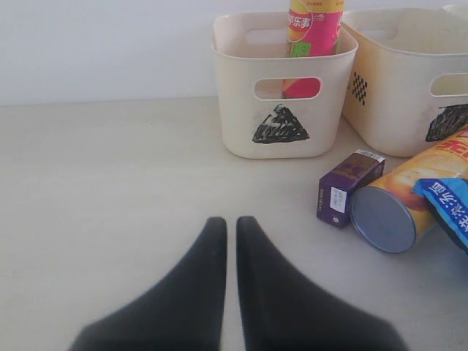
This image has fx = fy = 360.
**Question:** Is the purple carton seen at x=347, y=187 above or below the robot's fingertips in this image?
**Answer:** Above

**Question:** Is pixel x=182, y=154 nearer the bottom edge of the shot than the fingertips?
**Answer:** No

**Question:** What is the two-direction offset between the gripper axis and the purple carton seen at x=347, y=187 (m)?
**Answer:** 0.112 metres right, 0.079 metres down

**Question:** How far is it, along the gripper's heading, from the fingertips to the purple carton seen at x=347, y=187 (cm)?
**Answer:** Around 22.2 centimetres

